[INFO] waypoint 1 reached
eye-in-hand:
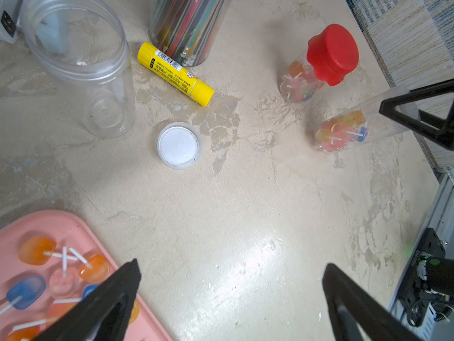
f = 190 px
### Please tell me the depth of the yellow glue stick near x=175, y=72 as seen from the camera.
About 230 mm.

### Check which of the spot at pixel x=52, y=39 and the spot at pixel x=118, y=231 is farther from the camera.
That's the spot at pixel x=118, y=231.

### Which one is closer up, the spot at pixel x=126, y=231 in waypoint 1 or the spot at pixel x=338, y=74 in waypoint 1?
The spot at pixel x=126, y=231 in waypoint 1, it seems.

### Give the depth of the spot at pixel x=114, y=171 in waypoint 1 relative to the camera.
I'd estimate 212 mm.

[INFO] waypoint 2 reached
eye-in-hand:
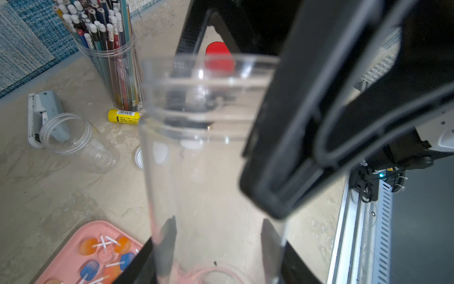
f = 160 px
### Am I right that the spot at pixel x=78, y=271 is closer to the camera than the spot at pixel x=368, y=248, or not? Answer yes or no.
Yes

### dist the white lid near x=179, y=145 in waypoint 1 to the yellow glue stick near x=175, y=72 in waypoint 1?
~82 mm

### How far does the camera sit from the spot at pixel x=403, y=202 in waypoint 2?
Maybe 399 mm.

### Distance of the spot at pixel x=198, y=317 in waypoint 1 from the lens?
It's roughly 221 mm from the lens.

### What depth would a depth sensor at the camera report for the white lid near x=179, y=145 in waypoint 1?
It's 240 mm away.

